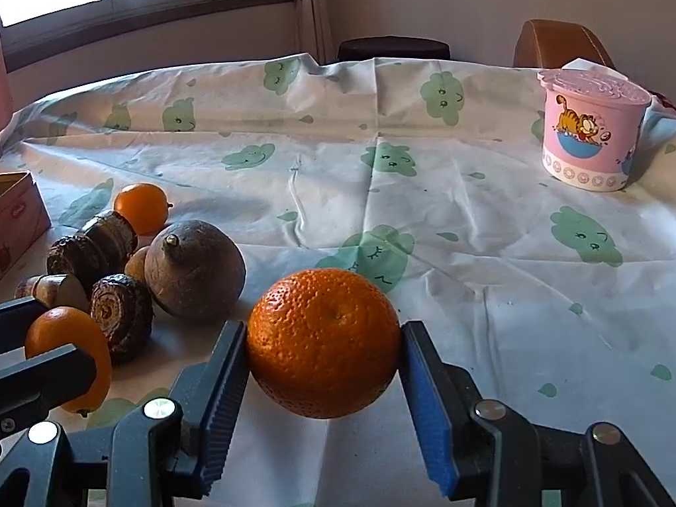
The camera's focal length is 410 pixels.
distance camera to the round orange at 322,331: 0.103 m
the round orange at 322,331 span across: 0.043 m
